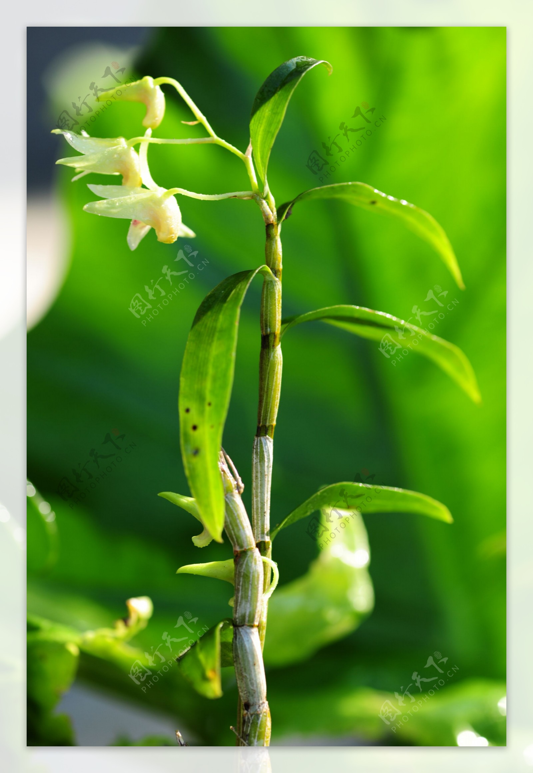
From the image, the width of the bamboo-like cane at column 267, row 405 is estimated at 0.6 centimetres.
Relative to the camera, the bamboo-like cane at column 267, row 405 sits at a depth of 27.5 centimetres.
